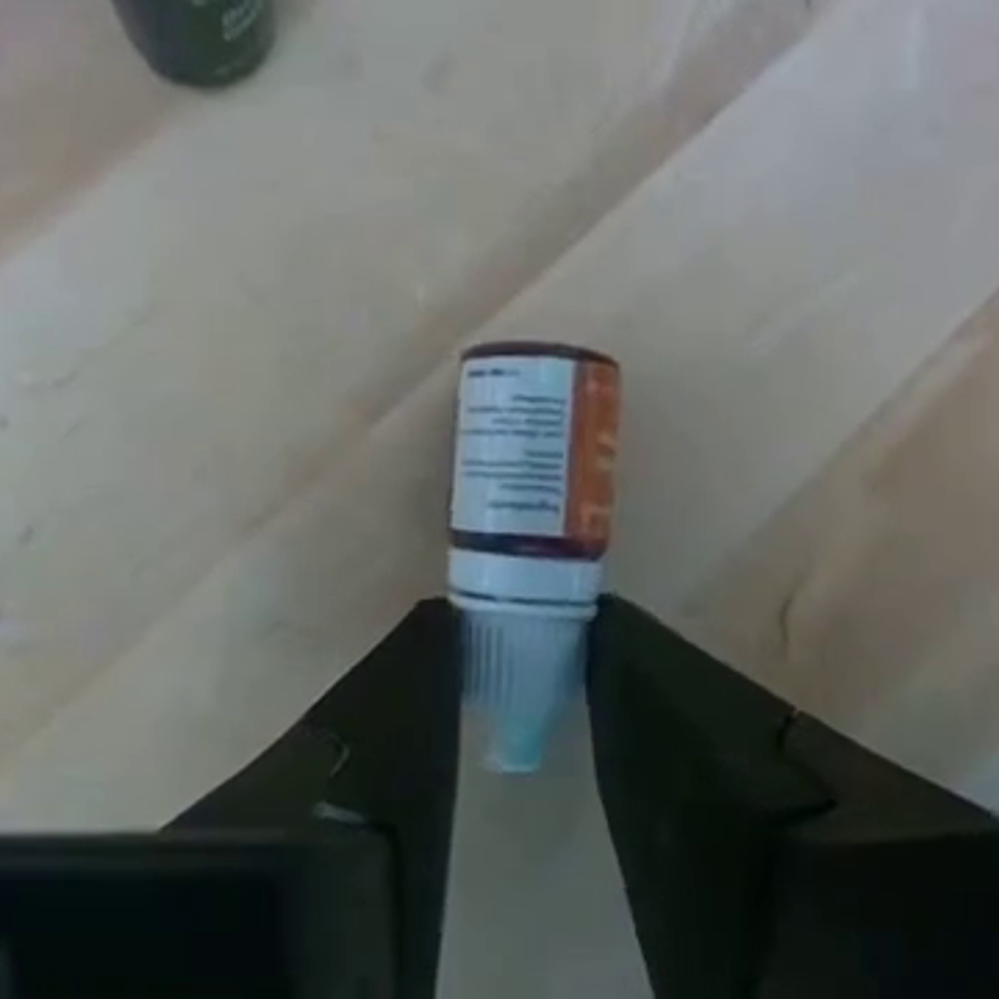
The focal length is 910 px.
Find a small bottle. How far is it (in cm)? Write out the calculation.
Position in the image: (534, 453)
Edge pixels: (513, 772), (542, 346)
Apparent span = √((542 - 513)² + (772 - 346)²) = 427 px
Physical span ≈ 4.8 cm
Depth = focal length · physical span / apparent span = 910 · 4.8 / 427 = 10.2 cm
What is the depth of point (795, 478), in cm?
11.9
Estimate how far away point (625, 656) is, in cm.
8.9
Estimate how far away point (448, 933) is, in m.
0.112
